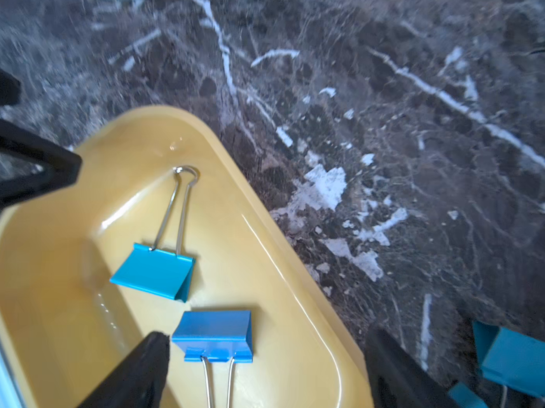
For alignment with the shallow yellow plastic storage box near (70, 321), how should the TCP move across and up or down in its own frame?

13.5 centimetres to the left, then 6.5 centimetres down

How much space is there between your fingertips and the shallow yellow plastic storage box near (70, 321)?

16.2 centimetres

